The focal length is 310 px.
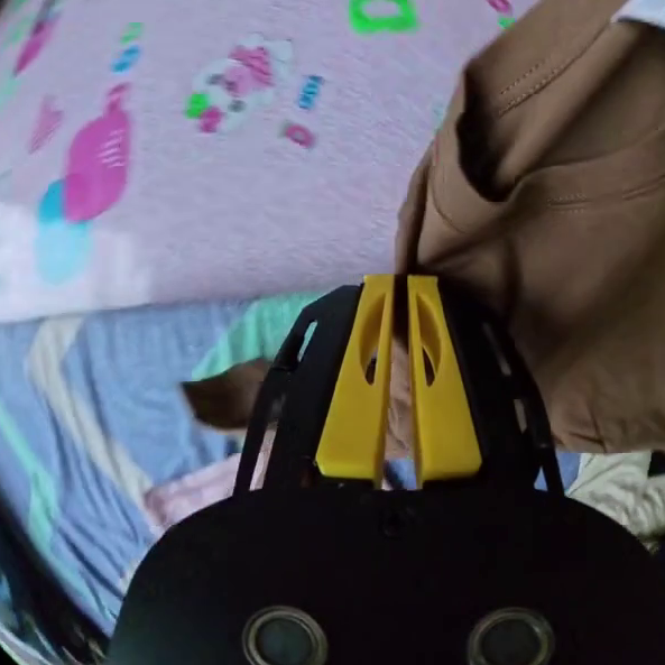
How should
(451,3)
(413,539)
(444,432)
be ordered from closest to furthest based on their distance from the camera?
(413,539) < (444,432) < (451,3)

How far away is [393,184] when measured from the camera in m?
0.286

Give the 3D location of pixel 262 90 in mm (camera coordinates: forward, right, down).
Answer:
(287, -95, -263)

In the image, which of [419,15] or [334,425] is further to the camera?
[419,15]

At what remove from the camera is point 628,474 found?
238 millimetres

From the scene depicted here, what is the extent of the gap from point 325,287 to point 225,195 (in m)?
0.146

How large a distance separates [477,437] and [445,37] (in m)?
0.428

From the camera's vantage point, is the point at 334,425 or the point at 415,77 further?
the point at 415,77

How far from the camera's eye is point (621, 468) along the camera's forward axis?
0.788ft

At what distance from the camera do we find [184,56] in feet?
0.944

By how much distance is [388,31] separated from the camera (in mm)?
257

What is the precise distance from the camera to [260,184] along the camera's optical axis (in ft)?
0.994

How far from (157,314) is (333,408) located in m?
0.274

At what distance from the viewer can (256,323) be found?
275 mm

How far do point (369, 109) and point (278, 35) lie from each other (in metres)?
0.164

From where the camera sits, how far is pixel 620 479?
24.0 cm

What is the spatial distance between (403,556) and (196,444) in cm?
30.1

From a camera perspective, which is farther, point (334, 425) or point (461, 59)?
point (461, 59)

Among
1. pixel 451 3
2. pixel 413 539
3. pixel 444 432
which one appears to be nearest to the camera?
pixel 413 539

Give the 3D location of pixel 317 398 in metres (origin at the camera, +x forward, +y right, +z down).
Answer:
(0.080, -0.004, 0.017)

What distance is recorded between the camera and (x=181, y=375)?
28.9 centimetres

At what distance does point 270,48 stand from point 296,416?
40.9cm

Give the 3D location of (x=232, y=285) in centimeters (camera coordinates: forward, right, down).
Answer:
(31.9, -10.4, -4.6)
